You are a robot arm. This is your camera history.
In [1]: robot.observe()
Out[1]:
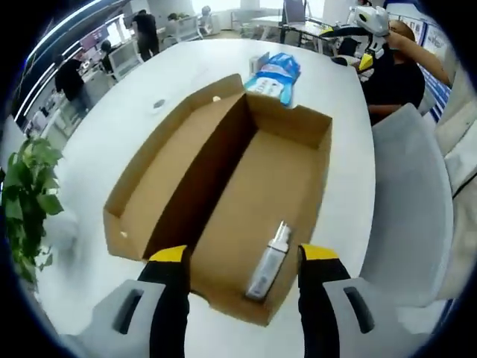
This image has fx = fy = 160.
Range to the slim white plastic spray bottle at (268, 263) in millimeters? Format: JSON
{"estimate_mm": 180}
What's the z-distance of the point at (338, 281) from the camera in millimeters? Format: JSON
{"estimate_mm": 56}
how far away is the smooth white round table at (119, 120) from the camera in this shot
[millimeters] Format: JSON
{"estimate_mm": 376}
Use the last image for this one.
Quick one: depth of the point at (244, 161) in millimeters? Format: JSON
{"estimate_mm": 280}
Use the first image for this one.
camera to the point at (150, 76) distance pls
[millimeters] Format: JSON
{"estimate_mm": 510}
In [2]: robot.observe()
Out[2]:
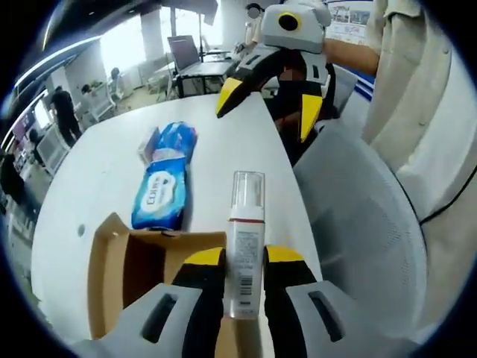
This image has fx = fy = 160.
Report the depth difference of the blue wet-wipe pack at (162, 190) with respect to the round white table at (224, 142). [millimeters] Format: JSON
{"estimate_mm": -154}
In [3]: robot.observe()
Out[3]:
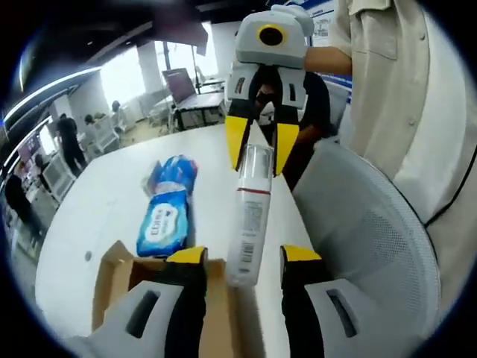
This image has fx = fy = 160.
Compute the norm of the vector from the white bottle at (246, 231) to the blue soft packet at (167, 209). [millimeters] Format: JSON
{"estimate_mm": 286}
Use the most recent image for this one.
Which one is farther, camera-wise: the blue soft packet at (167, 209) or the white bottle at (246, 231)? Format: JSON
{"estimate": "blue soft packet"}
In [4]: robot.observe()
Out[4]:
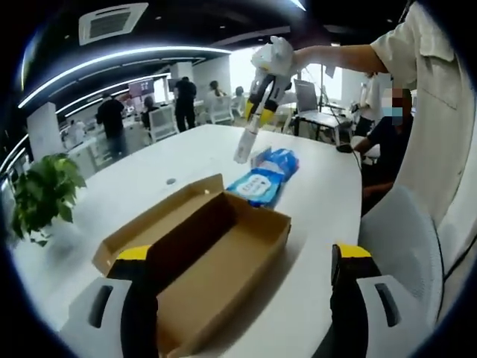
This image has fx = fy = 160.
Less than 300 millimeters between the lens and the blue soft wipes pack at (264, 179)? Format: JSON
{"estimate": false}
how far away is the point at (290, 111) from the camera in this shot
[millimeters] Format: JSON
{"estimate_mm": 2155}
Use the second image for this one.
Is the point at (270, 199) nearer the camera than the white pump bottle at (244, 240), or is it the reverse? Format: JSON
{"estimate": "white pump bottle at (244, 240)"}
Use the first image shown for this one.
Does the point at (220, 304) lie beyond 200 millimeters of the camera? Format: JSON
{"estimate": false}
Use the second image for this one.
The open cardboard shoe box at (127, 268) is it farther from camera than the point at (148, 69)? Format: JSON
{"estimate": false}
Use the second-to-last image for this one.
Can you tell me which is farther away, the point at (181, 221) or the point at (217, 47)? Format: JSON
{"estimate": "point at (217, 47)"}
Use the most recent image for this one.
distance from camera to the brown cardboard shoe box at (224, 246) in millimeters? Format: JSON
{"estimate_mm": 306}
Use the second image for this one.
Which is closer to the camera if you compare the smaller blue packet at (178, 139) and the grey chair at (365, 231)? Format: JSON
{"estimate": "grey chair"}
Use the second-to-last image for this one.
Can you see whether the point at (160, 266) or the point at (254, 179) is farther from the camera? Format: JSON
{"estimate": "point at (160, 266)"}
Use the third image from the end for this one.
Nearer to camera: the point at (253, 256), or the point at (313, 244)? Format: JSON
{"estimate": "point at (253, 256)"}
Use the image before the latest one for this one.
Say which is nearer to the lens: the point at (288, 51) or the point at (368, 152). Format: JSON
{"estimate": "point at (288, 51)"}
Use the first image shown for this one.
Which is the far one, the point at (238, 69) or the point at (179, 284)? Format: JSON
{"estimate": "point at (238, 69)"}
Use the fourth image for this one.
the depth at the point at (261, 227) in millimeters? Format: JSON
{"estimate_mm": 309}
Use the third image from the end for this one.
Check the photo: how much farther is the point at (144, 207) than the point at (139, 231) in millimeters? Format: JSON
{"estimate_mm": 82}
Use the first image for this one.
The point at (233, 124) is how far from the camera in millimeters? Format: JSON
{"estimate_mm": 243}
